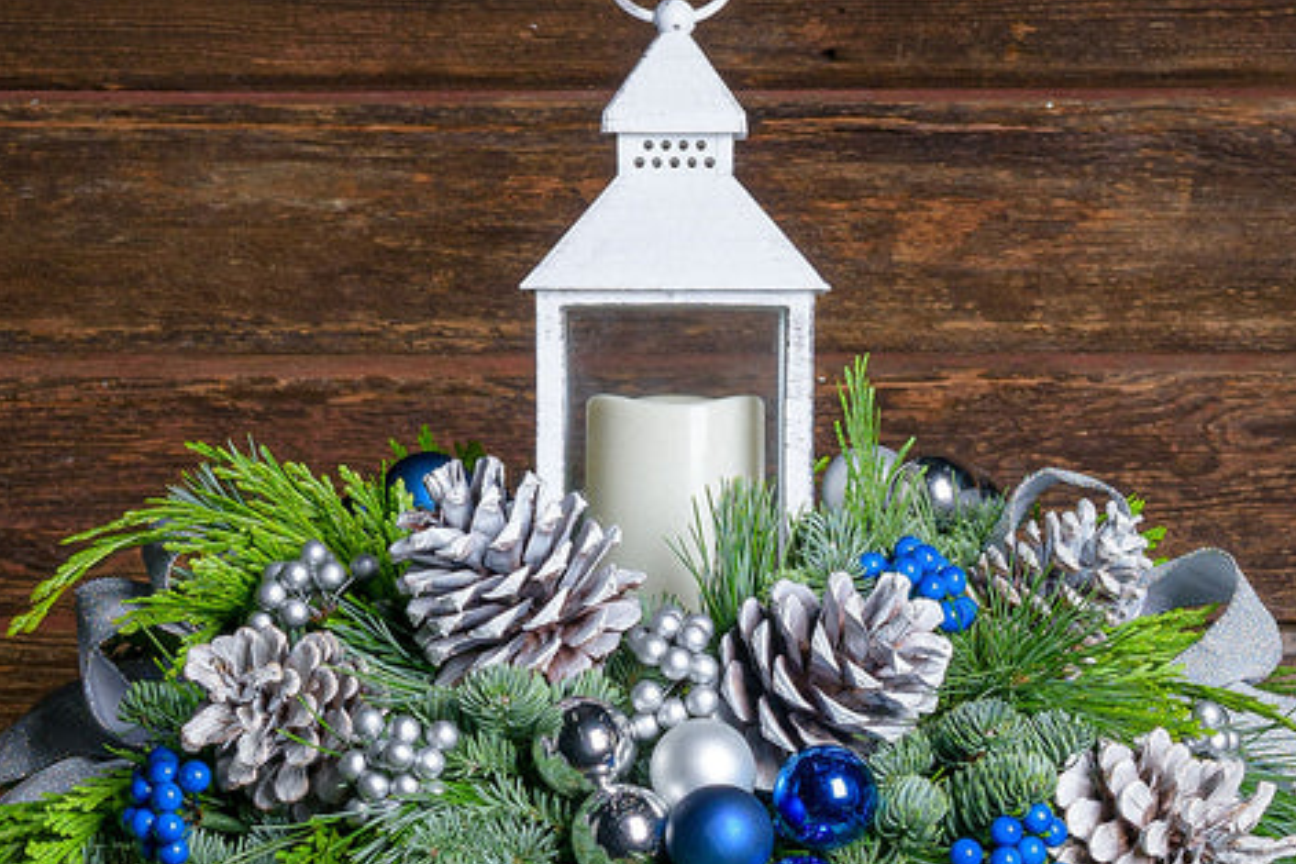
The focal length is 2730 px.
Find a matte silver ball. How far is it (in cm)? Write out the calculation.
Pixel: (700, 760)
Opposite edges: (650, 766), (749, 752)
Apparent size = sqrt((749 - 650)^2 + (766 - 752)^2) = 100 px
Actual size: about 3.7 cm
Distance = focal length * actual size / apparent size = 2730 * 3.7 / 100 = 101.0 cm
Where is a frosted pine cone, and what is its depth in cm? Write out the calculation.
Pixel: (513, 576)
Opposite edges: (403, 524), (623, 631)
Apparent size = sqrt((623 - 403)^2 + (631 - 524)^2) = 245 px
Actual size: about 9.1 cm
Distance = focal length * actual size / apparent size = 2730 * 9.1 / 245 = 101.4 cm
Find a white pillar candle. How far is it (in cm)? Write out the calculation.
Pixel: (667, 471)
Opposite edges: (623, 565), (700, 397)
Apparent size = sqrt((700 - 623)^2 + (565 - 397)^2) = 185 px
Actual size: about 7.4 cm
Distance = focal length * actual size / apparent size = 2730 * 7.4 / 185 = 109.2 cm
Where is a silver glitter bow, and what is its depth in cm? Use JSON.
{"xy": [1242, 656], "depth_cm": 112.9}
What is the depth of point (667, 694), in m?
1.051
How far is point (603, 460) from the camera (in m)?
1.112
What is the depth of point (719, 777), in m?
1.003
